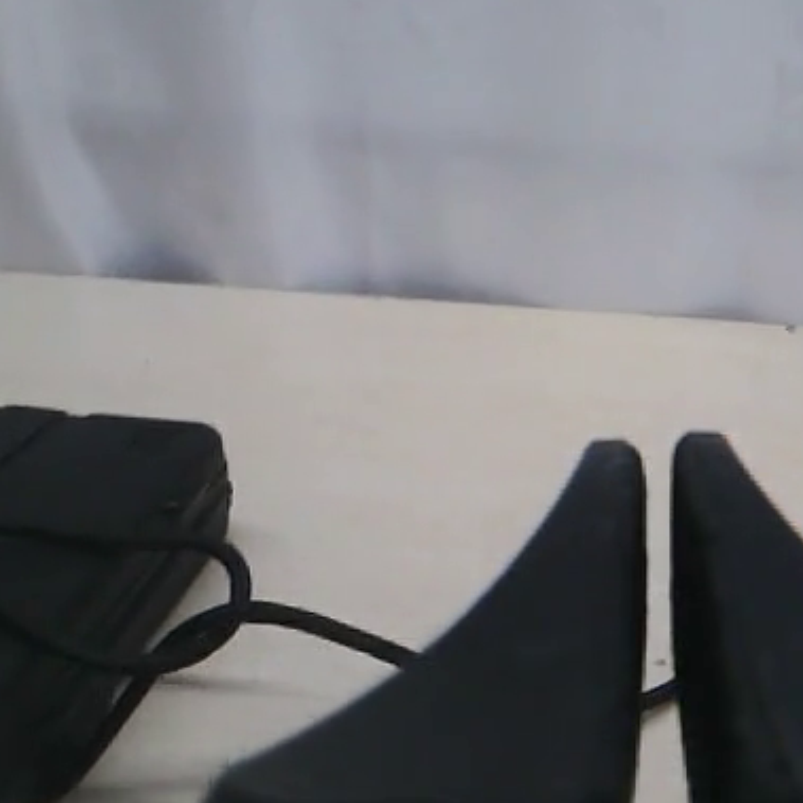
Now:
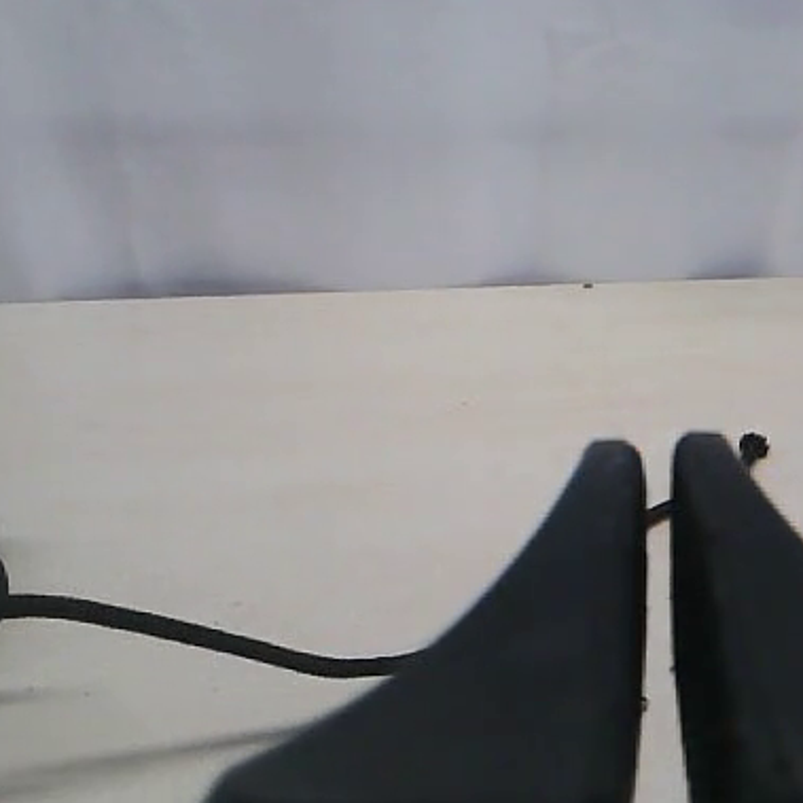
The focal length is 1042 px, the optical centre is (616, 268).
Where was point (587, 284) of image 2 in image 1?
[790, 327]
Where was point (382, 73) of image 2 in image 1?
[611, 102]
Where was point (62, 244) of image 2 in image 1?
[307, 239]
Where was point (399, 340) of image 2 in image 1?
[601, 364]
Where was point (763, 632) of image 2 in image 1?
on the gripper
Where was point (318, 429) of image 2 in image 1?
[522, 449]
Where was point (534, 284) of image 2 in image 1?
[736, 319]
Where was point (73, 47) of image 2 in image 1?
[335, 61]
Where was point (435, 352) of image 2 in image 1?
[635, 382]
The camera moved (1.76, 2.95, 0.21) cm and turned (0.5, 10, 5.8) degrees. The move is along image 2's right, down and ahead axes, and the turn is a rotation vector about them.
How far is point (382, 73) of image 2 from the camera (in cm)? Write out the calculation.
In image 1: (611, 102)
Lens distortion: small
With the camera's turn undone = (611, 102) rotated by (-0.5, -10, -5.8) degrees = (411, 119)
Disparity in y = 119 - 73 = 46 px
Pixels from centre = 119 - 268 = -149 px
Depth = (focal length · move down - pixels from centre · move ahead) / disparity = (1042 · 2.95 - (-149) · 0.21) / 46 = (3073.9 - (-31.29)) / 46 = 3105.19 / 46 = 67.5 cm
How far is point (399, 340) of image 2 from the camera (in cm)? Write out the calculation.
In image 1: (601, 364)
Lens distortion: small
With the camera's turn undone = (601, 364) rotated by (-0.5, -10, -5.8) degrees = (428, 385)
Disparity in y = 385 - 340 = 45 px
Pixels from centre = 385 - 268 = 117 px
Depth = (focal length · move down - pixels from centre · move ahead) / disparity = (1042 · 2.95 - 117 · 0.21) / 45 = (3073.9 - 24.57) / 45 = 3049.33 / 45 = 67.8 cm
